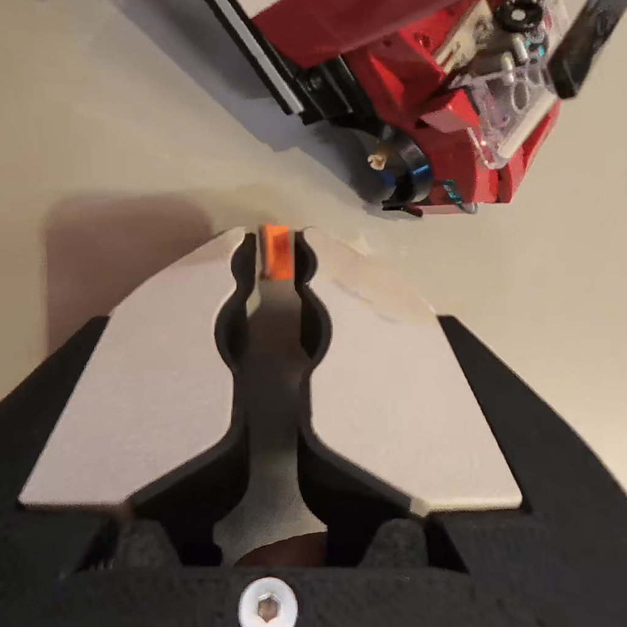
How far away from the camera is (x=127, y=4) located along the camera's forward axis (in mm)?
147

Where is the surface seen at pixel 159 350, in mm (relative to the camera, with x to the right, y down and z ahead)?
(-28, 6, 87)

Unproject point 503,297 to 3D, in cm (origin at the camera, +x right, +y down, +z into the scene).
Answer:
(6.0, -0.7, 16.4)

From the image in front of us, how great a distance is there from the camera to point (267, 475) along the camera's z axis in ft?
0.483

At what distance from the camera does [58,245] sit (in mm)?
140

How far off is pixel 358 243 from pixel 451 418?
87mm

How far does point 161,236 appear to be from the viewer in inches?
5.72

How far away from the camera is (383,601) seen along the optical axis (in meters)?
0.054

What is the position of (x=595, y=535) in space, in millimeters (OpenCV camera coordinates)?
(33, 26, 66)

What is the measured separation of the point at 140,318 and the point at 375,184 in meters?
0.094

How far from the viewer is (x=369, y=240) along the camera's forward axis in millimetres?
157

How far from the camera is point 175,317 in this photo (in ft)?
0.307

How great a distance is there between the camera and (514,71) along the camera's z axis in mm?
101

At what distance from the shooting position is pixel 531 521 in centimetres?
6.7
